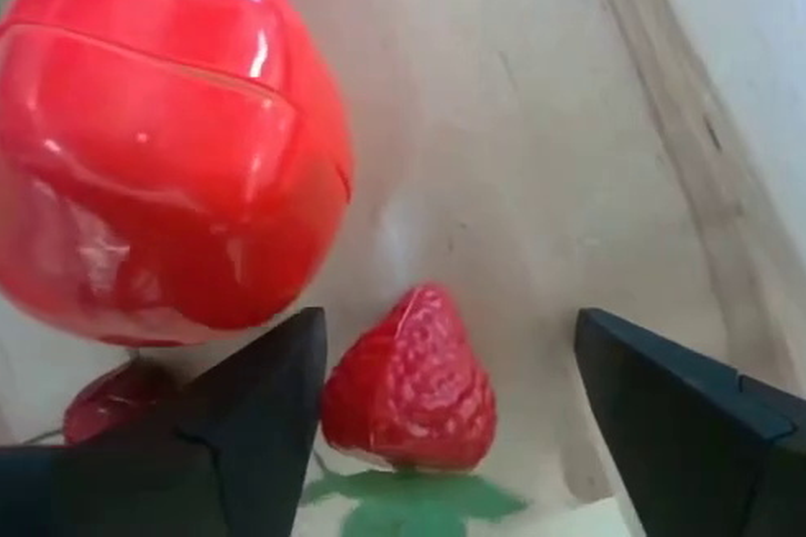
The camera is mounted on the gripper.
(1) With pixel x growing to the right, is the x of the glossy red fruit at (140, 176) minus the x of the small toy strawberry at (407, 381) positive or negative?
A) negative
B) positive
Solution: A
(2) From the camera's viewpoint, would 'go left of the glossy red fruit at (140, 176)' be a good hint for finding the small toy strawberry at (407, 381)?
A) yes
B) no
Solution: B
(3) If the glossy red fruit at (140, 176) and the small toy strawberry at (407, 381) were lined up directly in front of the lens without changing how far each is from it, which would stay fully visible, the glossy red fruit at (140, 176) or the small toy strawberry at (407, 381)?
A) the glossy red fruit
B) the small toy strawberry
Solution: A
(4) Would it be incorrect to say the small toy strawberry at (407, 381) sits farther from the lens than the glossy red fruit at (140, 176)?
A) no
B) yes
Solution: A
